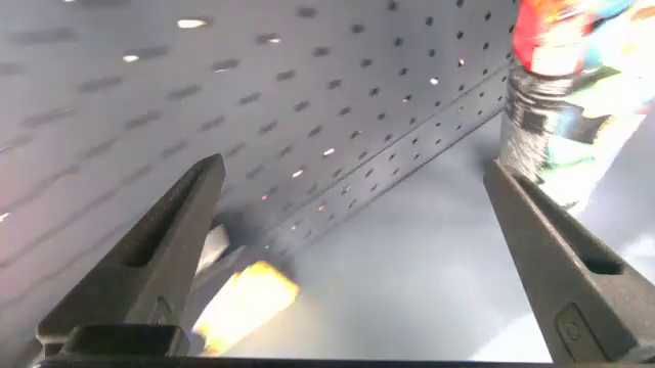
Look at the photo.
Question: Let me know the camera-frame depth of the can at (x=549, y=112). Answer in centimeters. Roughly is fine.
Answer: 18 centimeters

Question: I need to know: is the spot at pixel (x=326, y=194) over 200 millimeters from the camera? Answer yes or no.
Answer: Yes

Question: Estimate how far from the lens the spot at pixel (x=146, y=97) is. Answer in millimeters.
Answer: 161 millimeters

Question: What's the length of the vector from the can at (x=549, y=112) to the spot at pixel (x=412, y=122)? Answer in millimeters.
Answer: 107 millimeters

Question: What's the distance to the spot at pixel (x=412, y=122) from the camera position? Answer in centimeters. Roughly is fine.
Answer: 27 centimeters

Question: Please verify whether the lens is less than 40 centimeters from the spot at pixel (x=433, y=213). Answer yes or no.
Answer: Yes

